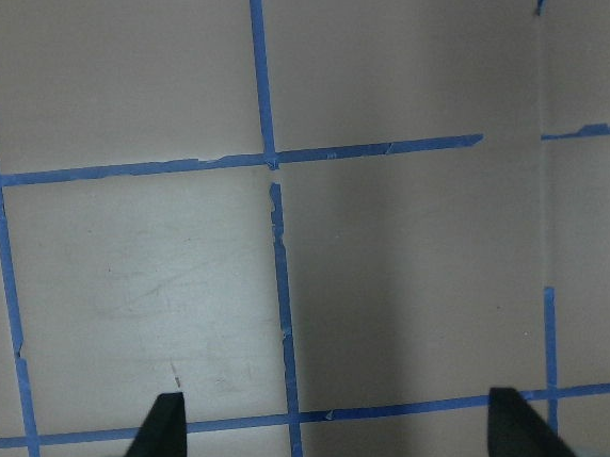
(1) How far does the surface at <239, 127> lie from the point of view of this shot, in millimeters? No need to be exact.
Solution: 425 mm
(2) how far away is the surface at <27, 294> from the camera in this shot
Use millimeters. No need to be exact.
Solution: 435 mm
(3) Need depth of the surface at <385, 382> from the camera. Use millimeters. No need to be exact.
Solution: 459 mm
